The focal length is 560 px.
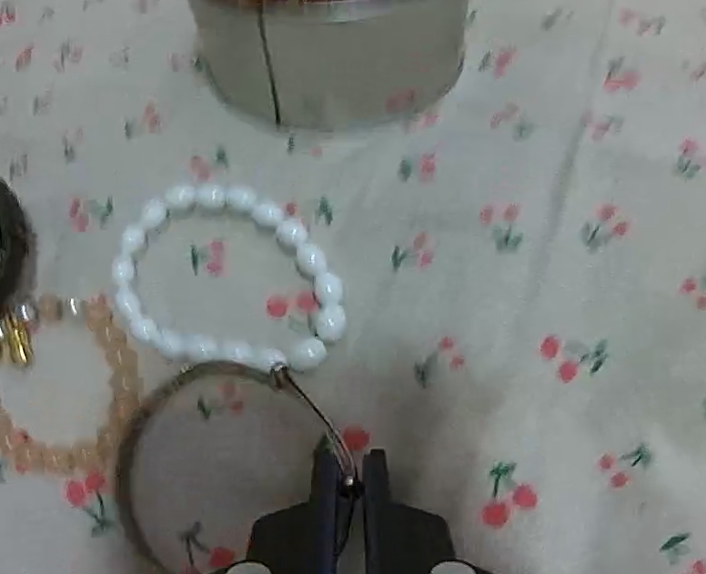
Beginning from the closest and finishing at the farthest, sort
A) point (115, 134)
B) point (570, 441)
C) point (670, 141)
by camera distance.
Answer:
point (570, 441)
point (670, 141)
point (115, 134)

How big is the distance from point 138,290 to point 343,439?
0.07m

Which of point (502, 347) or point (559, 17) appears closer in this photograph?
point (502, 347)

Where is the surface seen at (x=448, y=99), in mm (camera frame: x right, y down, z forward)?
(32, -63, 179)

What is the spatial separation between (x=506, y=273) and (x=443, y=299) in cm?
1.8

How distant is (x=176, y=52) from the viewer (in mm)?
203

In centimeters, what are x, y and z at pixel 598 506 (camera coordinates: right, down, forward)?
(5.9, 5.1, 11.7)

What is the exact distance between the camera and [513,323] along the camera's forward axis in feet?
0.46

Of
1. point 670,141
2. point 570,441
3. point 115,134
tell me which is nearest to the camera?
point 570,441

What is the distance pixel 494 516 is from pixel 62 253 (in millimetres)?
150

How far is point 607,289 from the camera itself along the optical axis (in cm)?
13.9

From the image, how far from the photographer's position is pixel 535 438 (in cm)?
12.7

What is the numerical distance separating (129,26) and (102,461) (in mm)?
184

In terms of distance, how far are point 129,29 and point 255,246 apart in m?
0.13

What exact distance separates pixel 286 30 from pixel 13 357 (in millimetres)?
126

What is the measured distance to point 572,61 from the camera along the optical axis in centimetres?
18.1

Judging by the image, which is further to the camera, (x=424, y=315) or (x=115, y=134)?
(x=115, y=134)

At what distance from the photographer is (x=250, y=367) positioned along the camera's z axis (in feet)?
0.47

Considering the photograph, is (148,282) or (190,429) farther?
(148,282)

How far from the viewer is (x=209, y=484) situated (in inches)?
5.03

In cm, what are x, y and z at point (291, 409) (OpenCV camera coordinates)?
(-1.5, 3.0, 13.7)

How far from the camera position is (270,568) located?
0.248ft

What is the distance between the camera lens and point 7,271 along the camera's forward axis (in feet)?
0.49
